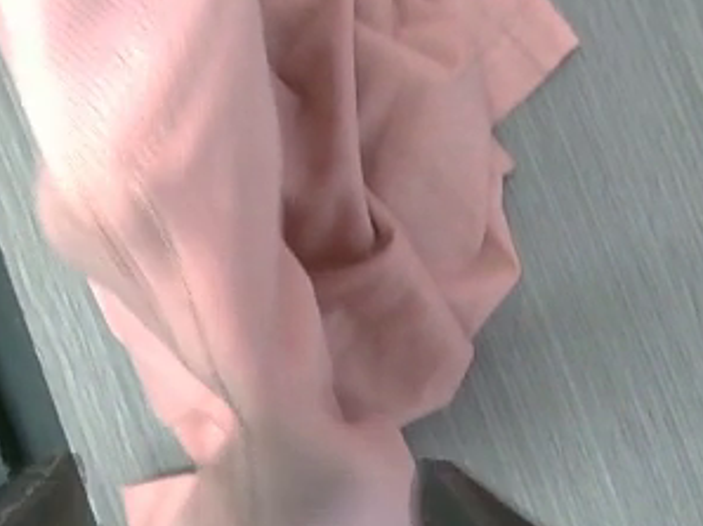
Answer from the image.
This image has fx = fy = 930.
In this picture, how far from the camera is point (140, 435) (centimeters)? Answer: Looks like 37.2 centimeters.
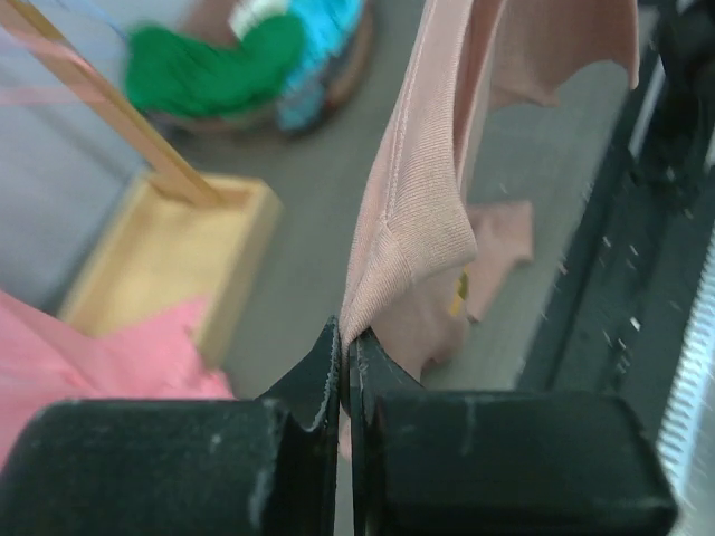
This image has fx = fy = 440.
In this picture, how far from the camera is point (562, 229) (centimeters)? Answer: Looks like 52.3 centimeters.
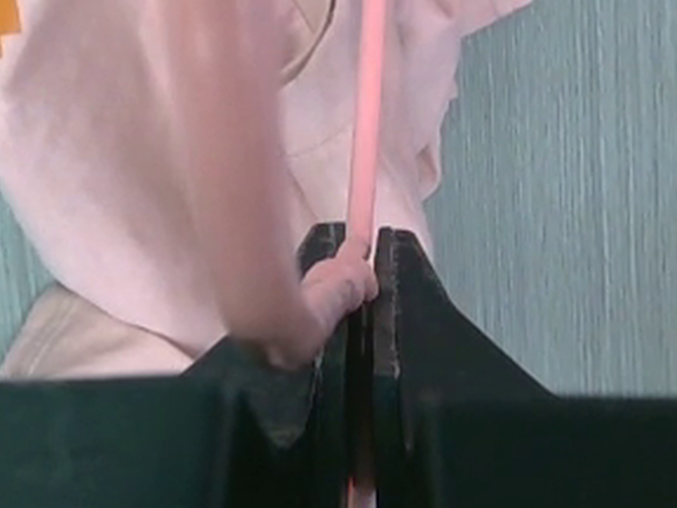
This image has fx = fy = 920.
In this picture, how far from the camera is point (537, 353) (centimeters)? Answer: Looks like 42.9 centimeters.
